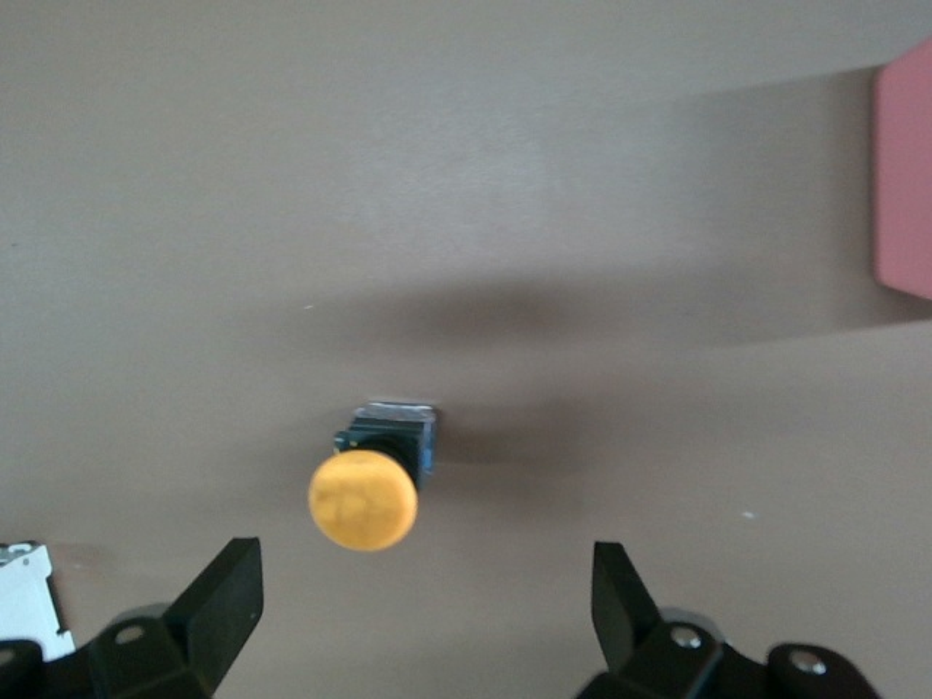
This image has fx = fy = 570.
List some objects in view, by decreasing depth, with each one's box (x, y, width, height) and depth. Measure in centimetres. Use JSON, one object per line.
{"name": "pink box", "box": [874, 39, 58, 260], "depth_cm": 22.1}
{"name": "yellow push button switch", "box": [309, 450, 109, 102], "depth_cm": 20.0}

